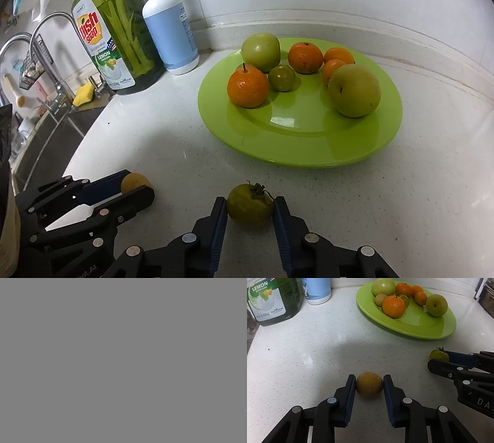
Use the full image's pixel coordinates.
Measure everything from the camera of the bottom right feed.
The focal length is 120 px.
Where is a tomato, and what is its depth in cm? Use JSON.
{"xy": [439, 355], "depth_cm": 13.7}
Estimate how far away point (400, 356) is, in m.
0.16
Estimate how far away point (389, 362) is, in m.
0.15
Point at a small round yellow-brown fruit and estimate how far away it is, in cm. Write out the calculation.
Position in the image: (369, 384)
Edges: (369, 371), (369, 398)
Size in the image = 398 - 371 = 27 px
Real size: about 2.6 cm
Distance from the camera = focal length * real size / size in the image = 120 * 2.6 / 27 = 11.6 cm
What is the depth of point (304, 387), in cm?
12.1
